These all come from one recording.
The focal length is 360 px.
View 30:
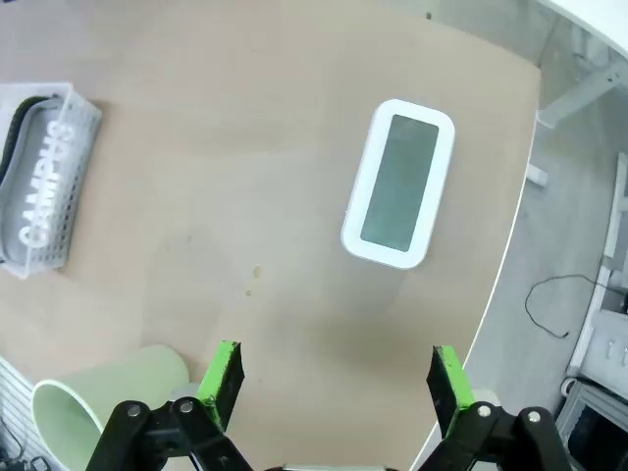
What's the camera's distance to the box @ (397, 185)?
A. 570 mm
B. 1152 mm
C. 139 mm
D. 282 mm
D.
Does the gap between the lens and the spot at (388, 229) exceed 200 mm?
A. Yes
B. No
A.
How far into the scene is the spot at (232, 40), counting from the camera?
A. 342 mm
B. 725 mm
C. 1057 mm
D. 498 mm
A.
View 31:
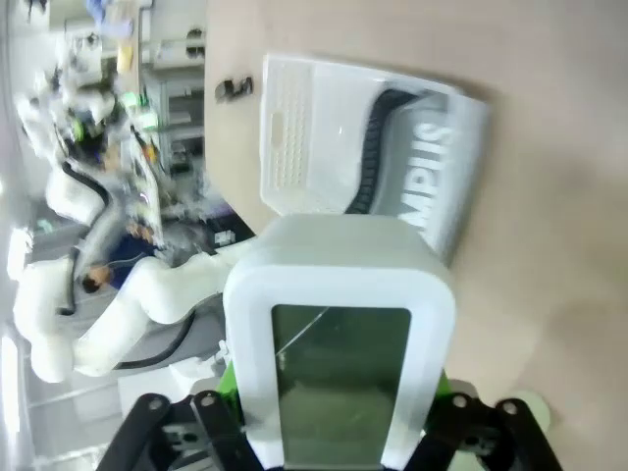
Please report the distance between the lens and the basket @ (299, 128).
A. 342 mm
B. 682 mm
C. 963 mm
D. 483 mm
D.
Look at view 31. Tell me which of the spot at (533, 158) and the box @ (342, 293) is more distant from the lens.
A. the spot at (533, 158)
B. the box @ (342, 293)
A.
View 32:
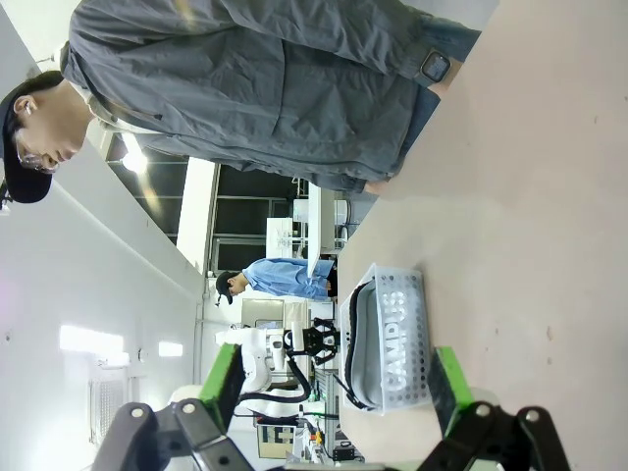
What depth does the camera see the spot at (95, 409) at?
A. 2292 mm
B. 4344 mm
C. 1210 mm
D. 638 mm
A.
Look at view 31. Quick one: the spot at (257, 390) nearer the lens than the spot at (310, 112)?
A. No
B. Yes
B.
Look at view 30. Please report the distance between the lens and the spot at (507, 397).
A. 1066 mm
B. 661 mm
A.
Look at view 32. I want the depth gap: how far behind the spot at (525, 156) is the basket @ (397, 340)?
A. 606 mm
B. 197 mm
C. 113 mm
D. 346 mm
B.
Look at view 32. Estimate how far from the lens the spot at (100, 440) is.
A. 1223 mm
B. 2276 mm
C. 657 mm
B.
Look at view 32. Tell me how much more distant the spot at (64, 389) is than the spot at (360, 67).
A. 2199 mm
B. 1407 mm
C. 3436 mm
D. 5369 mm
B.
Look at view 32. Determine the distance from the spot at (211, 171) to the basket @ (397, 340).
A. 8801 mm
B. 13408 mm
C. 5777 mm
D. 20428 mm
C.
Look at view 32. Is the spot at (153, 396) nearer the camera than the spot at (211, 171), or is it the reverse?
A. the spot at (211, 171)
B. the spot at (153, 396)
B.
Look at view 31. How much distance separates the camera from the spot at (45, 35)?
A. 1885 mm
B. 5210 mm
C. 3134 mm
C.
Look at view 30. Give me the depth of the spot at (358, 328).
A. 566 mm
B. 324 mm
B.
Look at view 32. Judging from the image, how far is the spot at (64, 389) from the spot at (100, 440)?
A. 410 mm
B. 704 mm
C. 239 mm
B.
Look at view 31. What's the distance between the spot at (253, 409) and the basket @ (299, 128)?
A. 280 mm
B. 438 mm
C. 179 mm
B.
